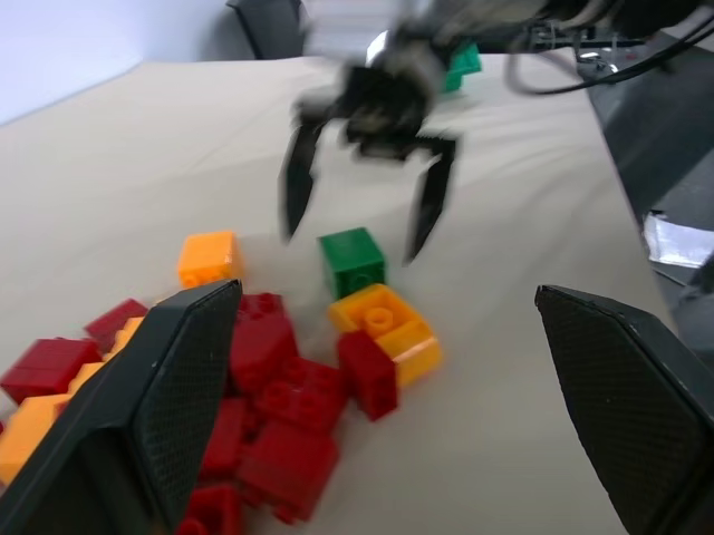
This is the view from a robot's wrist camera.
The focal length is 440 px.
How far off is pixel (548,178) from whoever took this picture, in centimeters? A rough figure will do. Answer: Approx. 36 cm.
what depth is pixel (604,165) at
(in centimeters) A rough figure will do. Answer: Approx. 38 cm.
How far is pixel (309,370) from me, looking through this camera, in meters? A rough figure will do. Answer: Approx. 0.20 m.
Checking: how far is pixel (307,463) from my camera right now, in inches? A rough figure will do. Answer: Approx. 6 in.
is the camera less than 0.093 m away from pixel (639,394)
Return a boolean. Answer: True
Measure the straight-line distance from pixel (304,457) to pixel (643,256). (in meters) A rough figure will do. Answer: Approx. 0.24 m.
